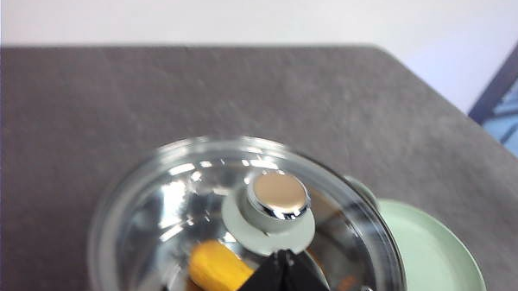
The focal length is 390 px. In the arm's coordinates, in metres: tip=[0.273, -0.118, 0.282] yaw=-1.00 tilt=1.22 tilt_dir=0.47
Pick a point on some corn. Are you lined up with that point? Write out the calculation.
Corn: at (220, 270)
Where the gripper would land, going straight down: below the picture
Gap right in the picture ≈ -0.010 m
Gap up in the picture ≈ 0.104 m
Picture right, in the arm's axes = (cos(yaw), sin(yaw)) = (cos(-1.00), sin(-1.00)) = (0.540, -0.841)
Picture up, in the arm's axes = (-sin(yaw), cos(yaw)) = (0.841, 0.540)
Move = gap right × picture right + gap up × picture up = -0.010 × (0.540, -0.841) + 0.104 × (0.841, 0.540) = (0.082, 0.065) m
Target = tip + move = (0.273, -0.118) + (0.082, 0.065) = (0.355, -0.053) m
Length of the move = √(0.082² + 0.065²) = 0.105 m
Lined up (within 0.02 m)? 0.105 ≥ 0.02, so no
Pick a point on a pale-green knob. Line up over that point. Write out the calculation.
Pale-green knob: at (274, 202)
Where the gripper would land, going straight down: below the picture
Gap right in the picture ≈ 0.015 m
Gap up in the picture ≈ 0.110 m
Picture right, in the arm's axes = (cos(yaw), sin(yaw)) = (cos(-1.00), sin(-1.00)) = (0.540, -0.841)
Picture up, in the arm's axes = (-sin(yaw), cos(yaw)) = (0.841, 0.540)
Move = gap right × picture right + gap up × picture up = 0.015 × (0.540, -0.841) + 0.110 × (0.841, 0.540) = (0.101, 0.047) m
Target = tip + move = (0.273, -0.118) + (0.101, 0.047) = (0.374, -0.071) m
Length of the move = √(0.101² + 0.047²) = 0.111 m
Already lined up (within 0.02 m)? 0.111 ≥ 0.02, so no
